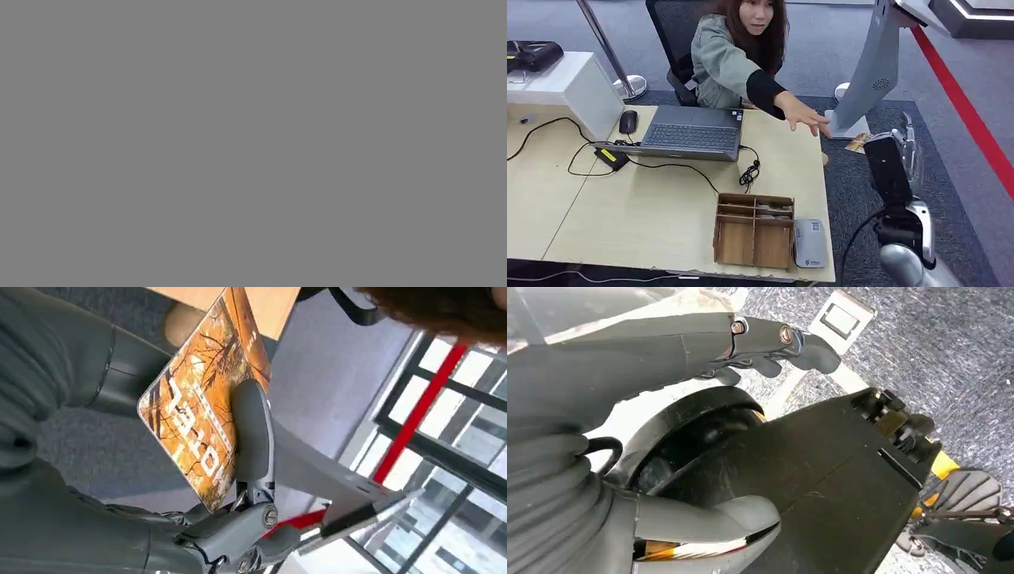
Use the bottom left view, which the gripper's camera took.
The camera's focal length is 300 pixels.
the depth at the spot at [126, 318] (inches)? 49.5 in.
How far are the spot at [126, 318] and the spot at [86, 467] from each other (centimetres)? 73.0 cm.
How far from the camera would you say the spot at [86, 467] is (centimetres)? 141.7 cm.
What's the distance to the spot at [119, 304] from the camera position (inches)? 47.8 in.
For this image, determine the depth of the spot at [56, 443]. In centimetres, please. 125.4 cm.
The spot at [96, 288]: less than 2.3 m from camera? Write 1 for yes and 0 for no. 1
